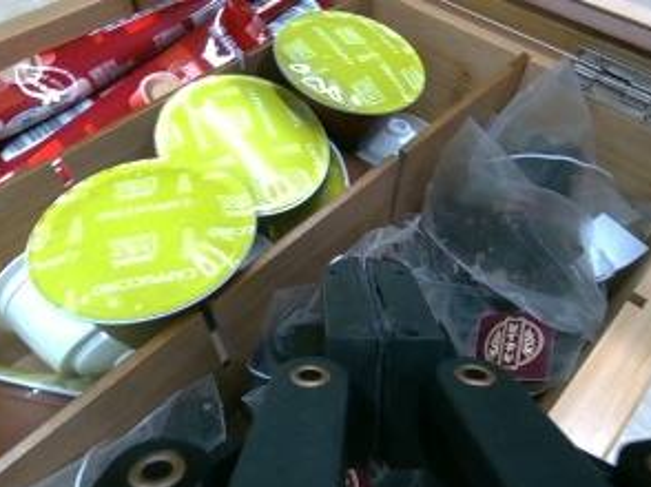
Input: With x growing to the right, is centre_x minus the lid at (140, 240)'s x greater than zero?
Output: yes
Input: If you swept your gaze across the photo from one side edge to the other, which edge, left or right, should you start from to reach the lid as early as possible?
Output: left
